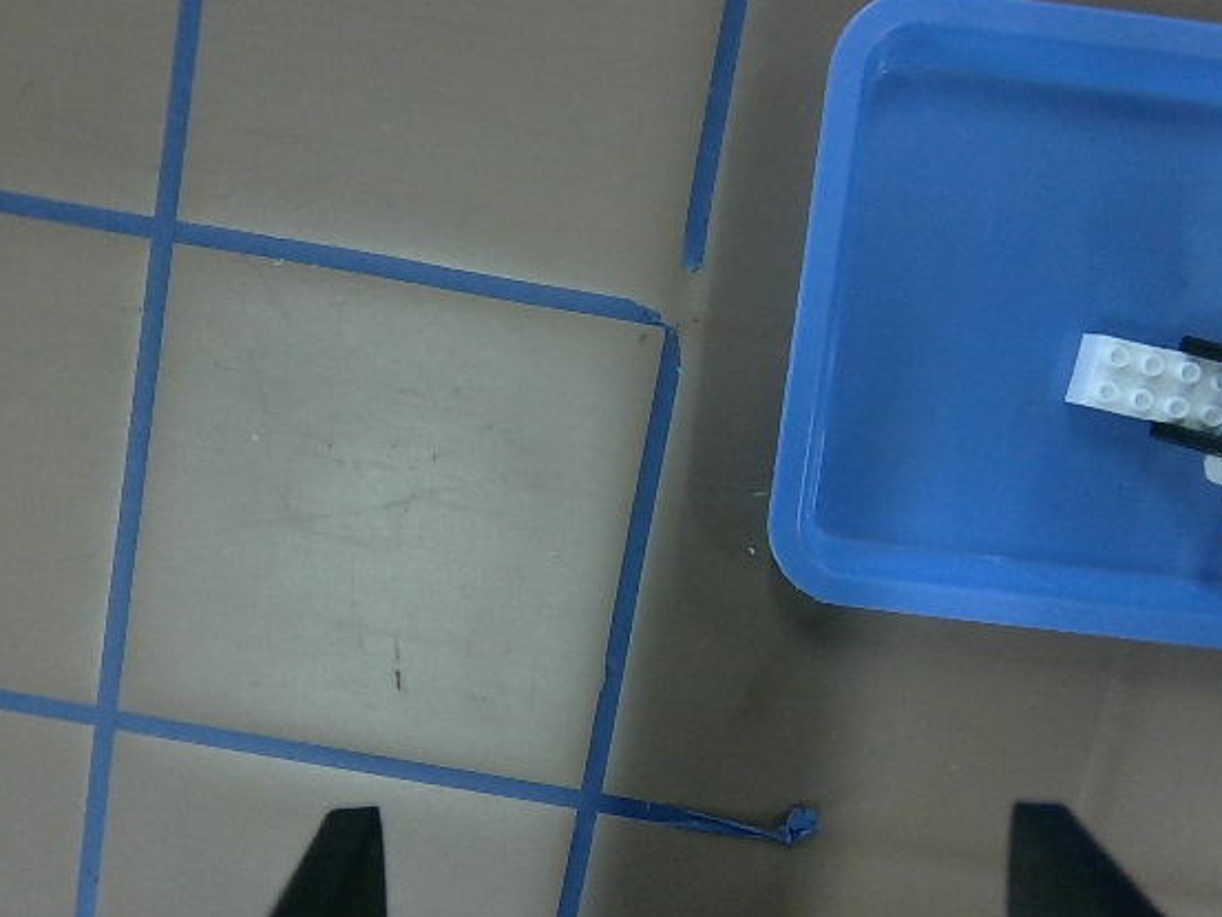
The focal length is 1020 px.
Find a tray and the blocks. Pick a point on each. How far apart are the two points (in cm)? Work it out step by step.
Tray: at (1015, 588), depth: about 46.7 cm
Blocks: at (1147, 378), depth: about 45.5 cm
Difference in the image plane: about 11.0 cm
Depth difference = 46.7 - 45.5 = 1.2 cm
Distance = sqrt(difference in the image plane^2 + depth difference^2) = sqrt(11.0^2 + 1.2^2) = 11.1 cm
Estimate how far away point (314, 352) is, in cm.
48.0
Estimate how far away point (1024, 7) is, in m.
0.424
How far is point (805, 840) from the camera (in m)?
0.508
